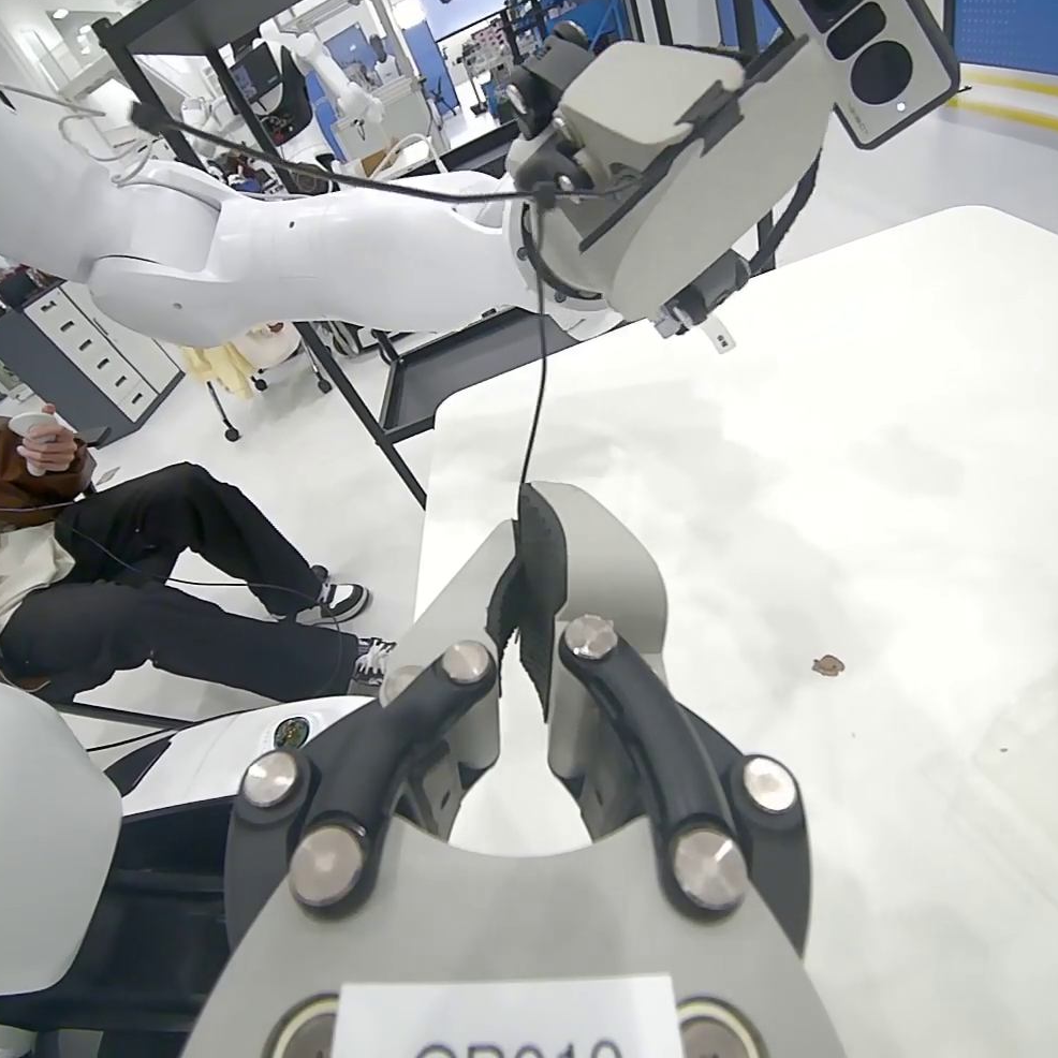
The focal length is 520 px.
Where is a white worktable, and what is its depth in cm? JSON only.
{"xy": [961, 430], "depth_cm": 31.1}
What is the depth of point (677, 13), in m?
2.782
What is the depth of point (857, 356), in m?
0.385
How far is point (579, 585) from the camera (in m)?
0.098
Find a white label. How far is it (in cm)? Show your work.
Position in the image: (627, 1016)
Edges: (339, 1016), (676, 1016)
Apparent span = 676 - 339 = 337 px
True span: about 3.3 cm
Depth = focal length * true span / apparent span = 520 * 3.3 / 337 = 5.1 cm
